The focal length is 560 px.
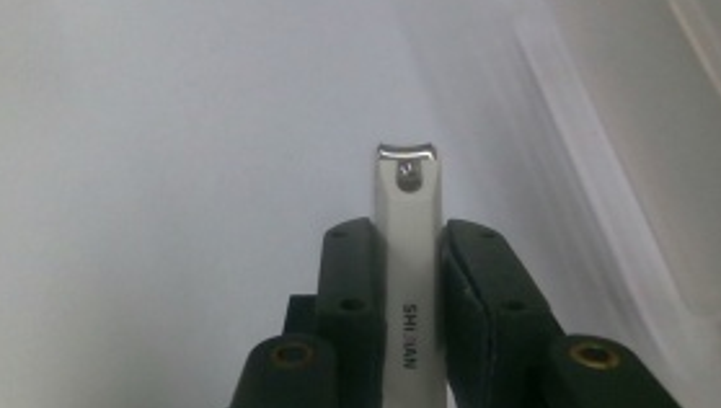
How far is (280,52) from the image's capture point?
0.21m

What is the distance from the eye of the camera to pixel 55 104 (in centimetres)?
20.6

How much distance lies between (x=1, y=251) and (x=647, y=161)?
0.21 meters

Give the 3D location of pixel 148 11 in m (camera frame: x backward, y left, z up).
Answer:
(-0.218, 0.081, 0.074)

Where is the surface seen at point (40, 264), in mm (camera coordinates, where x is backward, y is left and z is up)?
(-183, 105, -20)

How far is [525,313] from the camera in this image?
0.07 meters

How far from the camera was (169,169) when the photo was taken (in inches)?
7.54

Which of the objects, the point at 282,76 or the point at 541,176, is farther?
the point at 282,76

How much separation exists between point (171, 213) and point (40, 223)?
4.6 centimetres

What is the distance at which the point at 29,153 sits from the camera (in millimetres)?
199

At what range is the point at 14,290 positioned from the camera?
180 millimetres

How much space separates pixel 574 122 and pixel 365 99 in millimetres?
70

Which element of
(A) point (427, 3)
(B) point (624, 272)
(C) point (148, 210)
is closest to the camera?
(B) point (624, 272)

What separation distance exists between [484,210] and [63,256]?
5.42 inches

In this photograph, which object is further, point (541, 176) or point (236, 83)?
point (236, 83)

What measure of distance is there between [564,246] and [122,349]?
0.14 m

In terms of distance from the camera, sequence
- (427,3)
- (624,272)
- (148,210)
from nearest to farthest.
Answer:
(624,272)
(148,210)
(427,3)

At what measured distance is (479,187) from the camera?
180mm

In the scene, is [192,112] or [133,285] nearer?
[133,285]

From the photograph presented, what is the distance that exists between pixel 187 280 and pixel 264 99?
0.07 metres

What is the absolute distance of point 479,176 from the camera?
181 millimetres

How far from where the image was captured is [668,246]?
16.7 cm

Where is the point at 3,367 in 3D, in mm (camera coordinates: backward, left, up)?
(-171, 111, -51)
